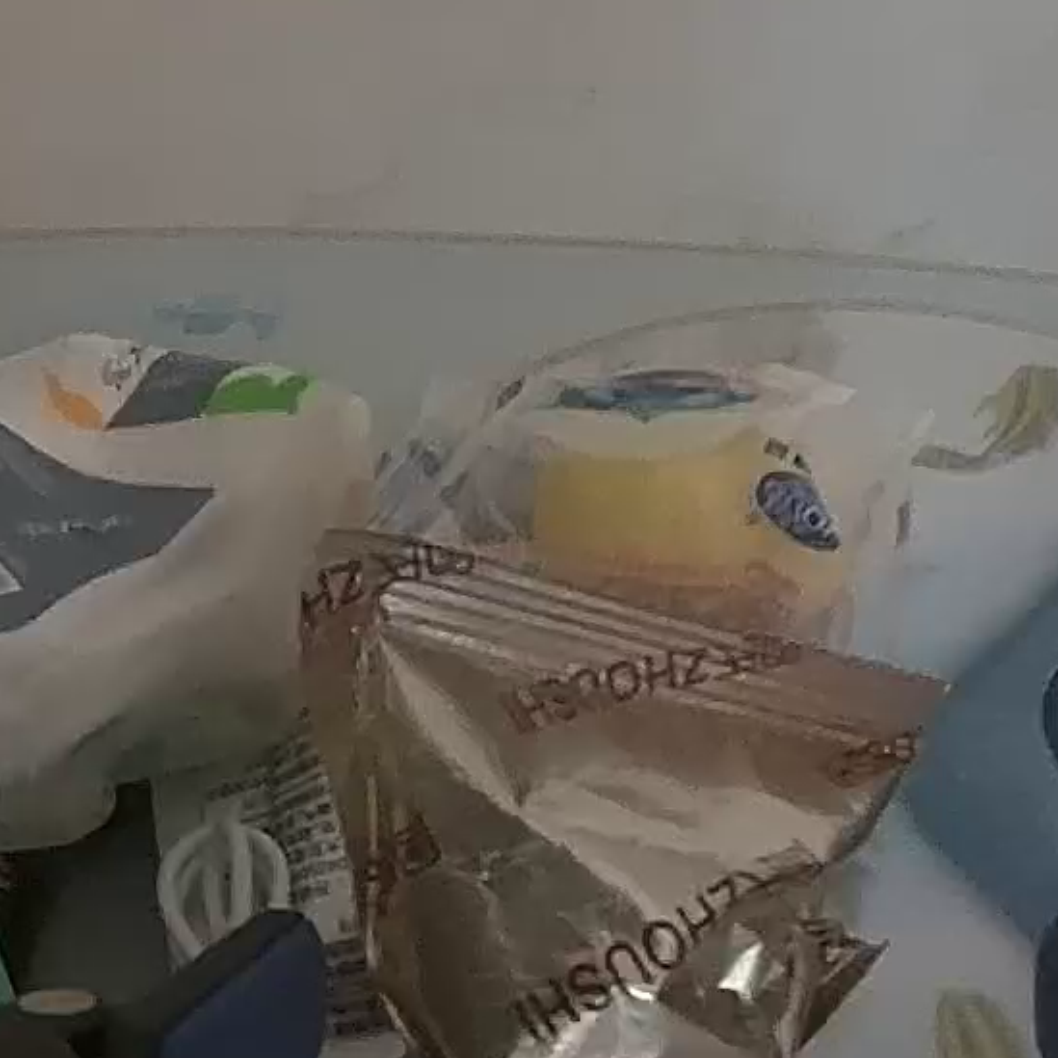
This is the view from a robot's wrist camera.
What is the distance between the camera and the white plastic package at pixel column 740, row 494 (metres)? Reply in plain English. Close to 0.232 meters.
